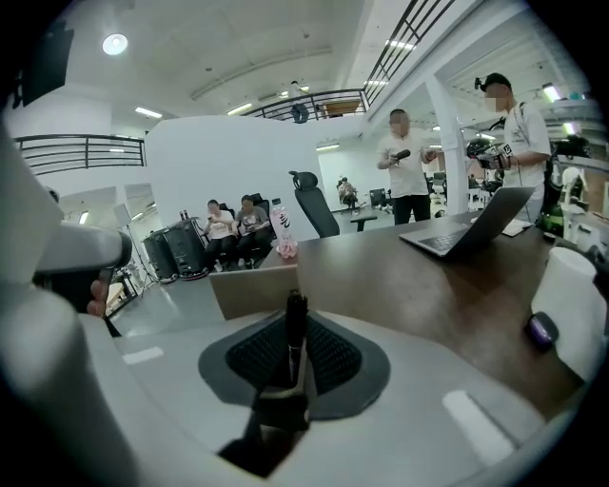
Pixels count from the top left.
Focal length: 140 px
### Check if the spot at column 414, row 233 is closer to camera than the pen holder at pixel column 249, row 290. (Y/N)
N

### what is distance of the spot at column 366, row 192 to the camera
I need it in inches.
177.2 in

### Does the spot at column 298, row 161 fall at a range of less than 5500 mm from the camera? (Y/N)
Y

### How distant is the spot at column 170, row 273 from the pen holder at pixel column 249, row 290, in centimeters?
338.7 cm

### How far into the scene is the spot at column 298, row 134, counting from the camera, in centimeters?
206.4 cm

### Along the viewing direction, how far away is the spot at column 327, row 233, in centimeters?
102.3 cm

